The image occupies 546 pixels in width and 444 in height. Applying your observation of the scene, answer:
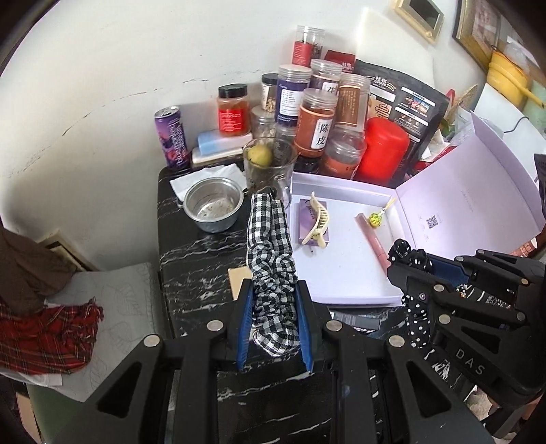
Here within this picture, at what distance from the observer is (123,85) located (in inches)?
10.09

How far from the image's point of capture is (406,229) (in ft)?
1.062

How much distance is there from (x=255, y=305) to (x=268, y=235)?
3.9cm

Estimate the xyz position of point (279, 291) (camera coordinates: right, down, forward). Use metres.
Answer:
(0.004, 0.032, 0.108)

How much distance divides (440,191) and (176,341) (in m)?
0.404

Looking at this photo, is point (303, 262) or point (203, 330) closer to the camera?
point (203, 330)

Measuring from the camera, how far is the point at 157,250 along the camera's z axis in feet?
2.263

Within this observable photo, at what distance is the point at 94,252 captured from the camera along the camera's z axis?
563 mm

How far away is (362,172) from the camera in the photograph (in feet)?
1.336

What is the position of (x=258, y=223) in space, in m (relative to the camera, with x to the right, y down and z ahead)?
(-0.008, -0.004, 0.118)

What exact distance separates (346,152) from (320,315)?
0.339 meters

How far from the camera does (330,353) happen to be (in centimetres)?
6.8

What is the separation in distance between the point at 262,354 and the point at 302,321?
20.5cm

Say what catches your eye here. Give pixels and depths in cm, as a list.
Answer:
- checked scrunchie (271, 259): 11.3 cm

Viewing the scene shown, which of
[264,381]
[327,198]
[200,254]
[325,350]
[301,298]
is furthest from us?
[327,198]

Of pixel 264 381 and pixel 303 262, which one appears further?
pixel 303 262

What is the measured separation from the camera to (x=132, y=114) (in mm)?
316

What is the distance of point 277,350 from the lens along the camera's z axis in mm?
96
